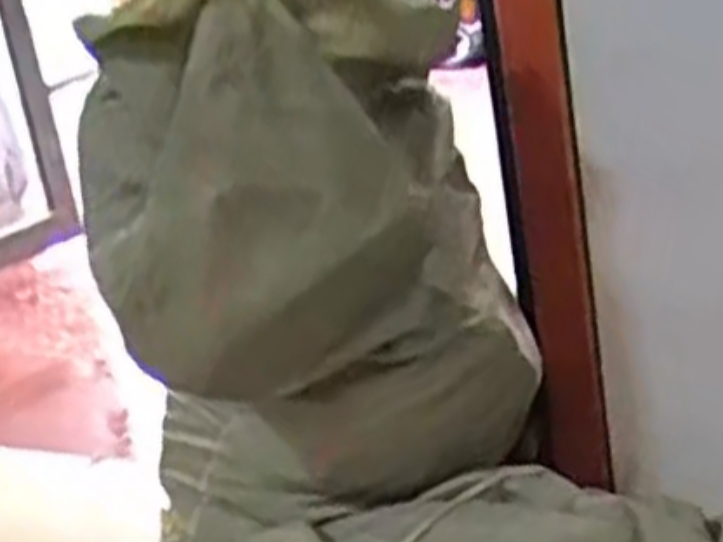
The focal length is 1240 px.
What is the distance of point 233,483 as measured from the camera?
4.836ft

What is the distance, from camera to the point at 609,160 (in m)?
1.313

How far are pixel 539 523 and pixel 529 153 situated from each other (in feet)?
1.416

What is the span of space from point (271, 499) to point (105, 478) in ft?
1.797

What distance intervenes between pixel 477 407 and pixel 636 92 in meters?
0.443

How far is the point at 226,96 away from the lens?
109.9 cm

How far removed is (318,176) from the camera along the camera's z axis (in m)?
1.122

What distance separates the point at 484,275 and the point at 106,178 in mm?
462

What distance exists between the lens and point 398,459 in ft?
4.693

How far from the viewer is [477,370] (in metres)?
1.411

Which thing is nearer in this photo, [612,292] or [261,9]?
[261,9]

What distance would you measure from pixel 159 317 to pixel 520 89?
1.477 feet

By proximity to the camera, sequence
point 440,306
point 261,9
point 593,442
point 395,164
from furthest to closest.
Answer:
point 593,442 → point 440,306 → point 395,164 → point 261,9

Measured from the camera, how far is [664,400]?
5.282 ft

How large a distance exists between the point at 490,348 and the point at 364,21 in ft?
1.405

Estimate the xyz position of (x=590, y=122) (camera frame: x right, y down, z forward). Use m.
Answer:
(0.241, -0.158, 1.298)

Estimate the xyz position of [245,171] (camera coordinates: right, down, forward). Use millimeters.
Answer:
(-101, -88, 1121)

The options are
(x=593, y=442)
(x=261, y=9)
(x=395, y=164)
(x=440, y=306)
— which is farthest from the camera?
(x=593, y=442)

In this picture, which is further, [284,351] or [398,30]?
[284,351]

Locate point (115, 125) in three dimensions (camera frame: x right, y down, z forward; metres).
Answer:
(-0.218, -0.130, 1.147)

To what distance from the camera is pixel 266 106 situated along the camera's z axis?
1.087m

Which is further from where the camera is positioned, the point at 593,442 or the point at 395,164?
the point at 593,442

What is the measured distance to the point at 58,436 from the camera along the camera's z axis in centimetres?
242.1
